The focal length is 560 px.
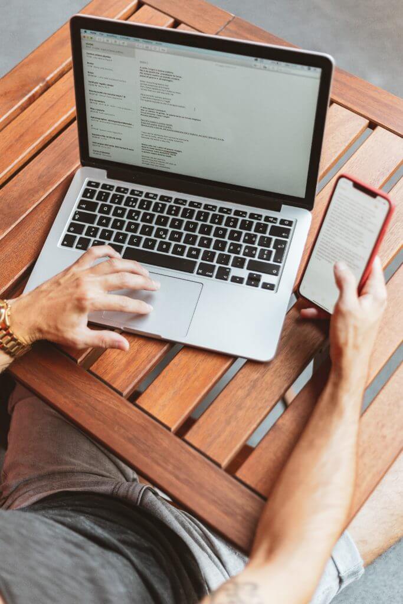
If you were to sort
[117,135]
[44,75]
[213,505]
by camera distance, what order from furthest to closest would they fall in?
[44,75] > [117,135] > [213,505]

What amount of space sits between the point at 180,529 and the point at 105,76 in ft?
2.20

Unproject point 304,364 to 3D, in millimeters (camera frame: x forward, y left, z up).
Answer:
(778, -143, -87)

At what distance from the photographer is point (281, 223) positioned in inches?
33.3

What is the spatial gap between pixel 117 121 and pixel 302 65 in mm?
288

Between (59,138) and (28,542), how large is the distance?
0.66 meters

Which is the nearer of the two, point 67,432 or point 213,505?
point 213,505

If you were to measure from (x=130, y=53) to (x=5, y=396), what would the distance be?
74cm

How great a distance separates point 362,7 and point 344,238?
1.61m

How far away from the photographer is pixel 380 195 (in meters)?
0.63

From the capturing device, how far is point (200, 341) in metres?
0.79

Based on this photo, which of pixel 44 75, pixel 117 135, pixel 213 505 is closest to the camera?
pixel 213 505

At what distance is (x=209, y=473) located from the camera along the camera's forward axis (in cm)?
72

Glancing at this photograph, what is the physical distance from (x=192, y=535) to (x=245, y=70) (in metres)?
0.67

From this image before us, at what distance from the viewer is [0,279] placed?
2.86ft

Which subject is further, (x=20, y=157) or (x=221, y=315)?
(x=20, y=157)

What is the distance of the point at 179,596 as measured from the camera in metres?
0.76

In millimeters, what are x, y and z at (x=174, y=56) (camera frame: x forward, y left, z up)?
(756, 36, 333)

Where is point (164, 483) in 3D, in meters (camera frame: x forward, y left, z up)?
(0.71, 0.05, -0.23)

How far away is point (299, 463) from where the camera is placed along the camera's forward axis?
2.25 feet

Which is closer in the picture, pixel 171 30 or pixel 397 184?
pixel 171 30

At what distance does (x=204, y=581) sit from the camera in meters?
0.77

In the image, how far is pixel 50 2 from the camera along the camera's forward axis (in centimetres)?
201
